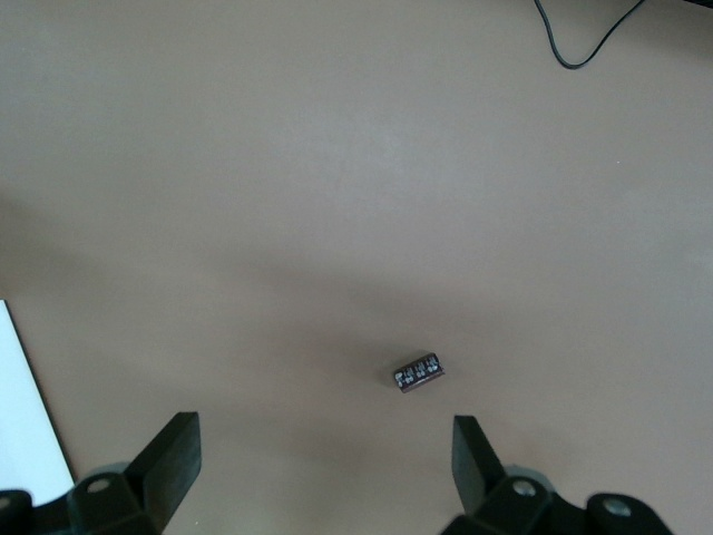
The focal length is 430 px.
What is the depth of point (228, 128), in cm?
55.0
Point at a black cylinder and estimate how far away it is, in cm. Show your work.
Location: (418, 372)
Edge pixels: (396, 383), (439, 362)
Span in pixels = sqrt((439 - 396)^2 + (383 - 362)^2) = 48 px
True span ≈ 6.4 cm
Depth = focal length * true span / span in pixels = 430 * 6.4 / 48 = 57.3 cm
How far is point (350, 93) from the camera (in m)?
0.54
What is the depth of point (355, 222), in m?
0.56
